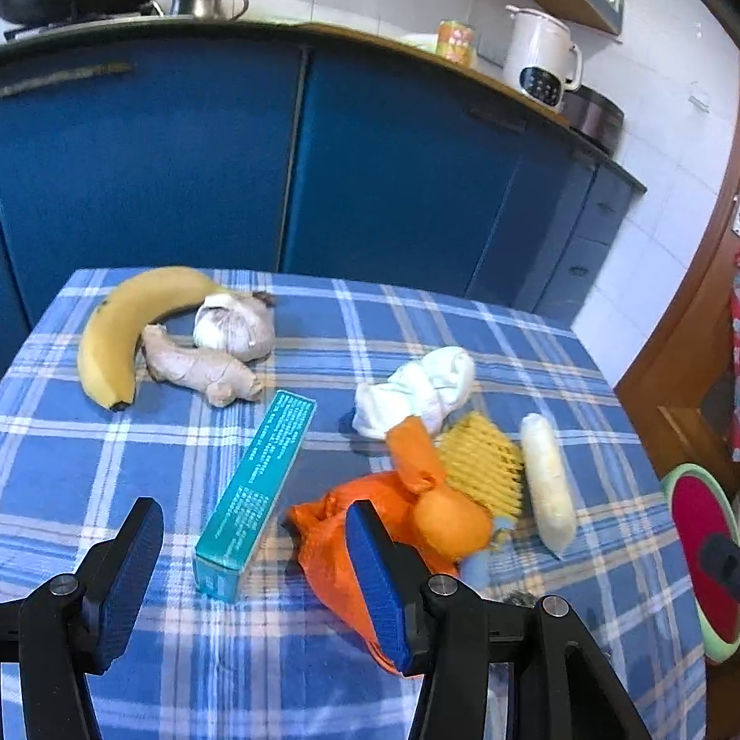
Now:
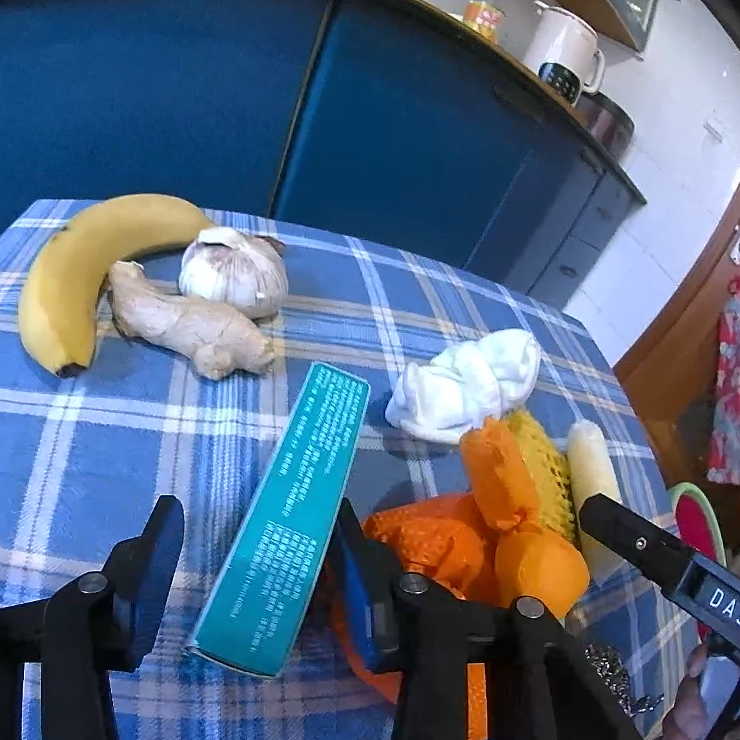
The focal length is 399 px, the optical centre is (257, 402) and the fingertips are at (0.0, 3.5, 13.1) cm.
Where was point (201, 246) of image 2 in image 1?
[206, 309]
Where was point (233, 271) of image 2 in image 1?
[230, 327]
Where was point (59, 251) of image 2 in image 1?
[103, 319]
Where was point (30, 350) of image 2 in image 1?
[89, 394]
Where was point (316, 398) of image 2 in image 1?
[276, 414]
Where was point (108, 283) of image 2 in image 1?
[141, 341]
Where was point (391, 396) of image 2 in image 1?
[356, 409]
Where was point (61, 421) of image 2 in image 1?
[115, 442]
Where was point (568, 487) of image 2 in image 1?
[521, 472]
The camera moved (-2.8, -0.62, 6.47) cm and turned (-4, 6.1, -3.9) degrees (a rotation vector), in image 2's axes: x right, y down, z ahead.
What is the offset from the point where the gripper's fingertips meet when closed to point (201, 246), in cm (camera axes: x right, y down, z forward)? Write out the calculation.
In image 1: (206, 309)
Lens distortion: too large to triangulate
Depth by eye ≈ 18.1 cm
Right of the camera ≈ -2.7 cm
Down from the camera ≈ -7.5 cm
From the fingertips = (right, down, depth) - fingertips = (-2.7, -7.5, 18.1) - (0.0, 3.5, 13.1) = (-2.7, -11.0, 5.0) cm
Would the fingertips close on that exact spot? no
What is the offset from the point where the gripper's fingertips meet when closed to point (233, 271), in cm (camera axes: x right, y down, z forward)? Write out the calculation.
In image 1: (230, 327)
Lens distortion: small
With the camera's turn undone = (230, 327) rotated by (4, -6.1, 3.9) degrees = (192, 293)
Shift in x = 192 - 233 = -41 px
Pixels from centre = 192 - 257 = -65 px
Depth = (focal length × move right - pixels from centre × move ahead) / shift = (399 × (-2.8) - (-65) × 6.47) / (-41) = (-1117.2 - (-420.55)) / (-41) = -696.65 / (-41) = 17.0 cm
Right of the camera ≈ -1.1 cm
Down from the camera ≈ -5.8 cm
From the fingertips = (right, down, depth) - fingertips = (-1.1, -5.8, 17.0) - (0.0, 3.5, 13.1) = (-1.1, -9.3, 3.9) cm
Would the fingertips close on that exact spot? no
